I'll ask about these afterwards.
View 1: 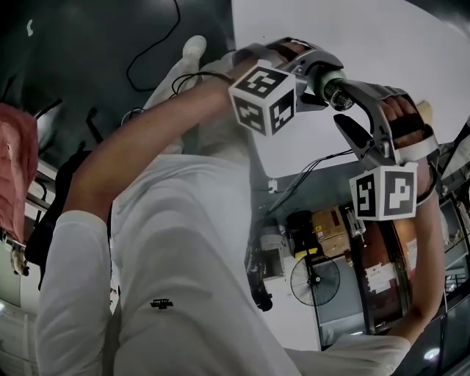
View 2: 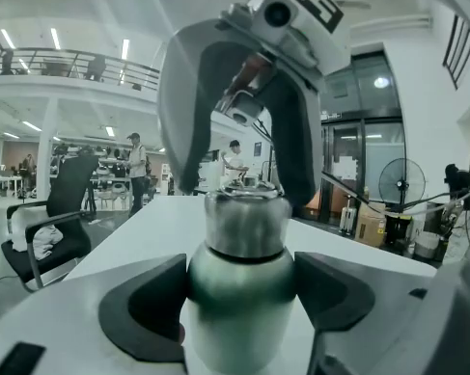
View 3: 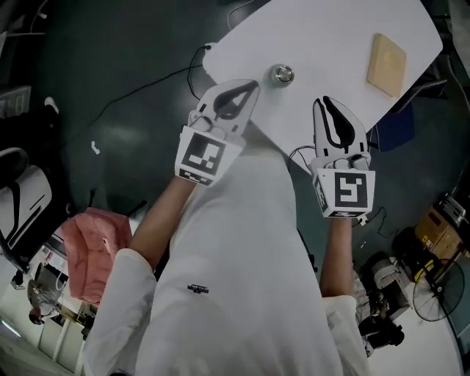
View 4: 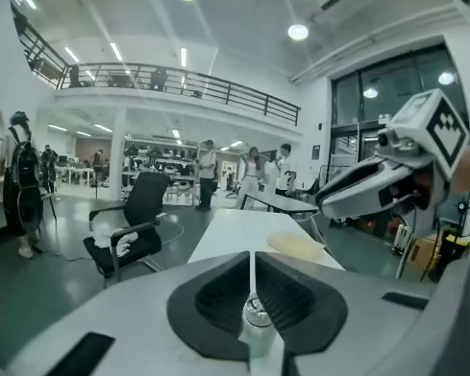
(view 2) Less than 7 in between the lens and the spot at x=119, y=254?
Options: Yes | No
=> No
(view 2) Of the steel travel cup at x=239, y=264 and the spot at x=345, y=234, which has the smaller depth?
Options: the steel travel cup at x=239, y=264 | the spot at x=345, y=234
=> the steel travel cup at x=239, y=264
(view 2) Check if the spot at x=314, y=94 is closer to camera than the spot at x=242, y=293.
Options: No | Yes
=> No
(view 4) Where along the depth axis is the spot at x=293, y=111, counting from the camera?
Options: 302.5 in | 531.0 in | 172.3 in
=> 172.3 in
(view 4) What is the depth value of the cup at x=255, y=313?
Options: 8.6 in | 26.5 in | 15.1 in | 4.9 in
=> 8.6 in
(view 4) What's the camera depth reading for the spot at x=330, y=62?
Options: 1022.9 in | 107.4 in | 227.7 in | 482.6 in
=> 107.4 in
